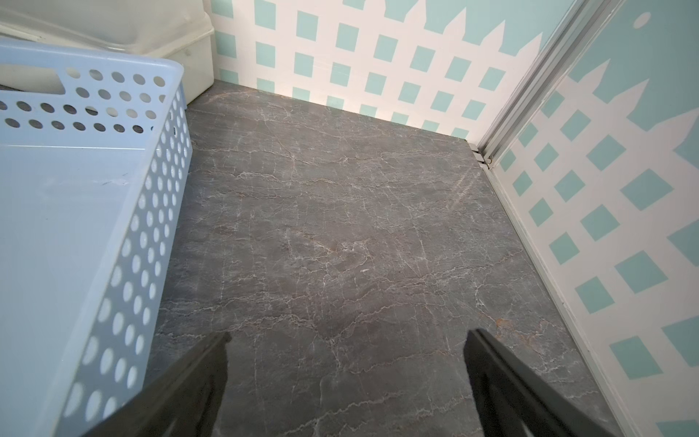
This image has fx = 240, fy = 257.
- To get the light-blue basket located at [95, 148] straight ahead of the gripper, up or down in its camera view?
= up
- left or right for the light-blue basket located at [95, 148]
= left
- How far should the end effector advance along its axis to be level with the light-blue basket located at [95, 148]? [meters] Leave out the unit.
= 0.175
